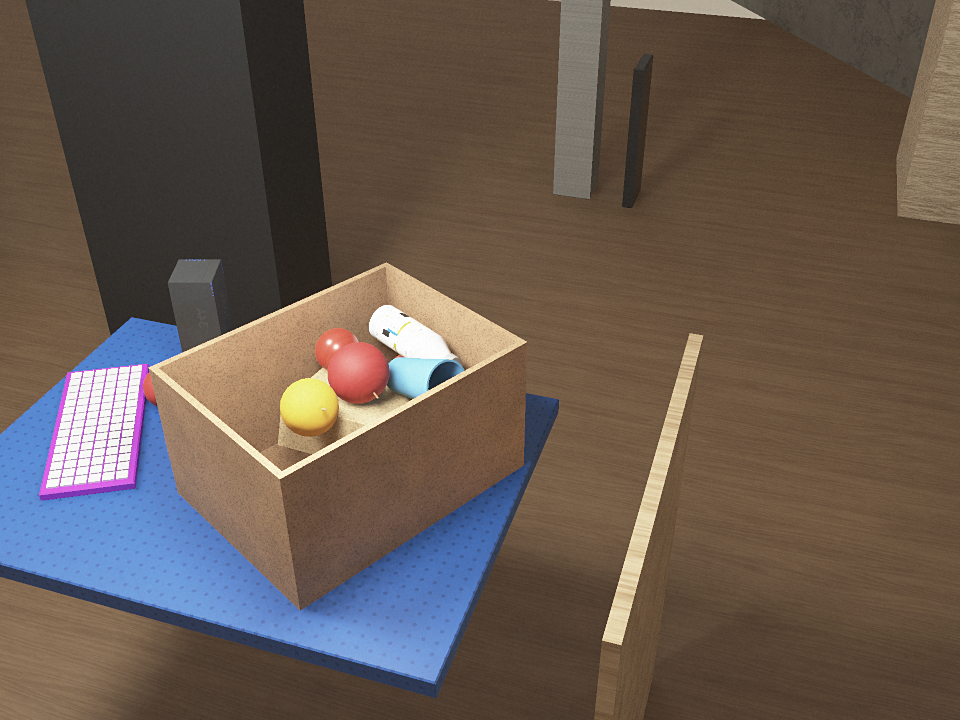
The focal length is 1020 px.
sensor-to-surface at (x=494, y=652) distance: 2.0 metres
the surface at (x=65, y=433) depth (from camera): 1.5 metres
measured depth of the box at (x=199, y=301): 1.6 metres
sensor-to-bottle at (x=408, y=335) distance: 1.5 metres
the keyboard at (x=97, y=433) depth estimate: 1.5 metres
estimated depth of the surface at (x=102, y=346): 1.8 metres
